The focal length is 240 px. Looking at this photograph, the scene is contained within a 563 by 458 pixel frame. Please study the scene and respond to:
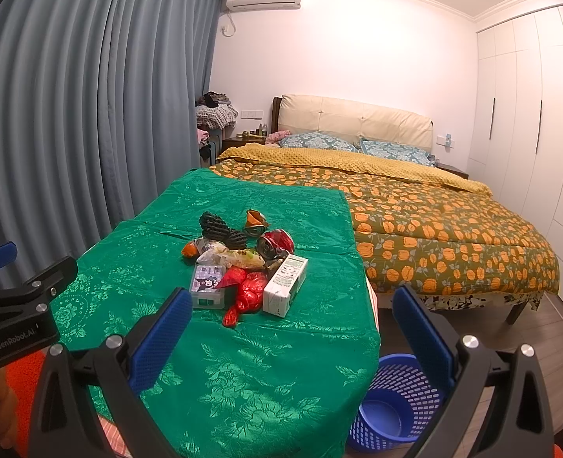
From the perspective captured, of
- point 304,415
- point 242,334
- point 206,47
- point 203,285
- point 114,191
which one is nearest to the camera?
point 304,415

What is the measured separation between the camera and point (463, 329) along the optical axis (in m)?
0.82

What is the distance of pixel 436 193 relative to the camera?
1085 mm

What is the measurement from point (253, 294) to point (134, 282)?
247mm

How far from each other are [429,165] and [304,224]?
6.190 ft

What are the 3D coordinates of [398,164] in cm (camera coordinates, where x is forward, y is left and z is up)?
(147.4, -79.6, 43.6)

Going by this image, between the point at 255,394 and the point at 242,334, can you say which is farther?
the point at 242,334

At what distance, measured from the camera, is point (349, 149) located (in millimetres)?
2022

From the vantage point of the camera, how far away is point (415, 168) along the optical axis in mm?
1509

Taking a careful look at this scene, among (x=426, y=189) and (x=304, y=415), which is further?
(x=426, y=189)

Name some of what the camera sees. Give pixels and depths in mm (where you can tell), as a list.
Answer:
- clear plastic box (208, 285)
- red crinkled wrapper (248, 293): 381 mm
- crushed red can (276, 243): 495 mm
- white carton (285, 285): 380 mm
- blue mesh basket (393, 409)
- bed (429, 216): 782 mm

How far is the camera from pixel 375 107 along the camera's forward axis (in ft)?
6.95

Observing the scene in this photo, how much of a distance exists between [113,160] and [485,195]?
2.48 metres

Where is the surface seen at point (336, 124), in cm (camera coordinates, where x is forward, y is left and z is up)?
(220.6, -53.6, 103.4)

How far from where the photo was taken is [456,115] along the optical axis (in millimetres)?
2009

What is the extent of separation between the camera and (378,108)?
6.924 feet

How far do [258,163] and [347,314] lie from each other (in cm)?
108.8

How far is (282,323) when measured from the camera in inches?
14.23
